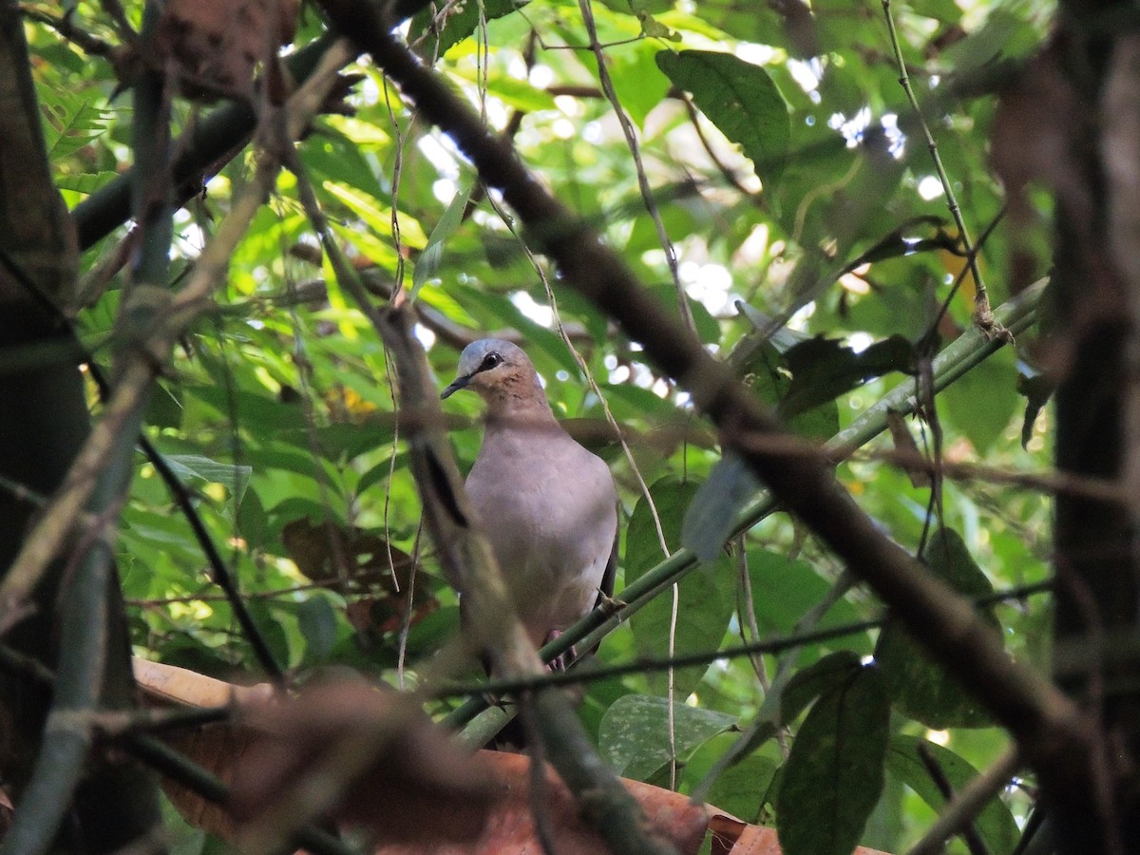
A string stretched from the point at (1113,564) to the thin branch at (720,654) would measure 18.6cm.
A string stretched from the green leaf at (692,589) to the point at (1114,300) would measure 61.1cm.
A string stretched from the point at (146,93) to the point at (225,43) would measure 5.8cm.
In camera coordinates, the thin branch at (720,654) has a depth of 92.9cm.
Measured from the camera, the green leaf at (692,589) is 141.2cm away.
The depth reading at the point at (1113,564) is 88.5cm.
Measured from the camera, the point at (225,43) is 100.0cm away.
